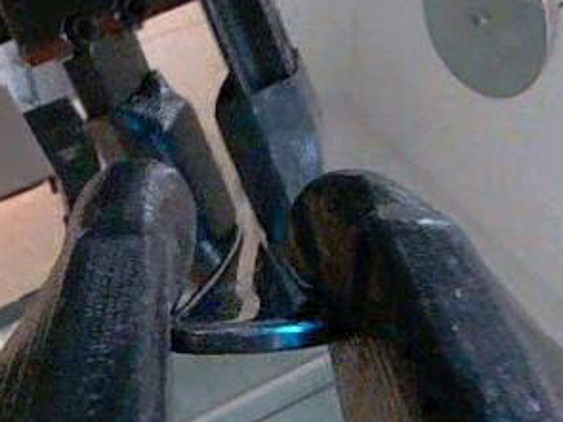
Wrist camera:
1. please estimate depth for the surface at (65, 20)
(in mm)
Depth: 123 millimetres.
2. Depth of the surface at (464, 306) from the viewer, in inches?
It's about 2.8 inches away.
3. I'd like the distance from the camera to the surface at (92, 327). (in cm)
Depth: 6.3 centimetres.
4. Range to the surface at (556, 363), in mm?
Roughly 67 millimetres.
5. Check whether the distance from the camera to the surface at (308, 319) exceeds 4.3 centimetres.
Yes.
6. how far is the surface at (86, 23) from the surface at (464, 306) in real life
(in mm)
roughly 82 millimetres
